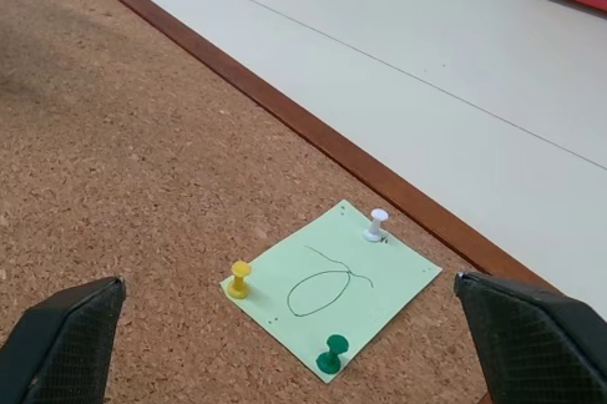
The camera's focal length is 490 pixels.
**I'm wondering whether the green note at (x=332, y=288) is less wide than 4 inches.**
yes

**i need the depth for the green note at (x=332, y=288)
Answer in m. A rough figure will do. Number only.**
0.18

